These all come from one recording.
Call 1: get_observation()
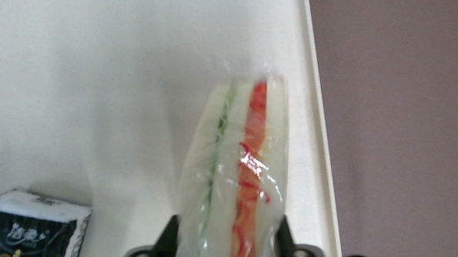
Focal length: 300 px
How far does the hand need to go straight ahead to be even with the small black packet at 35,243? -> 18 mm.
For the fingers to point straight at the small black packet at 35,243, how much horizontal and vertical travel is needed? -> Left by 118 mm / down by 20 mm.
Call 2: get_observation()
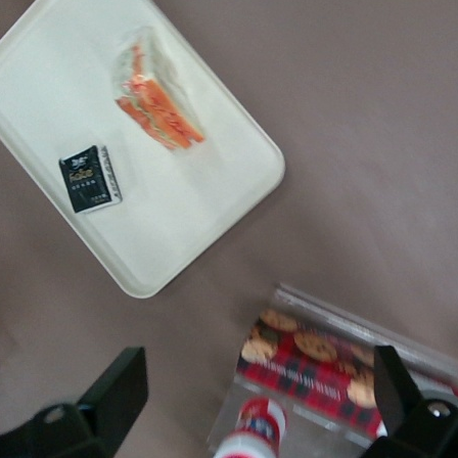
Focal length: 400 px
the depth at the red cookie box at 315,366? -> 366 mm.
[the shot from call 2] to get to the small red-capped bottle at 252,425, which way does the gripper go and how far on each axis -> Left by 23 mm / down by 161 mm / forward by 179 mm.
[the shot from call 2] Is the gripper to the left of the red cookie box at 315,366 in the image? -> Yes.
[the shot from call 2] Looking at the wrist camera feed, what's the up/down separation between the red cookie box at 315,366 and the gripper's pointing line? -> Down by 114 mm.
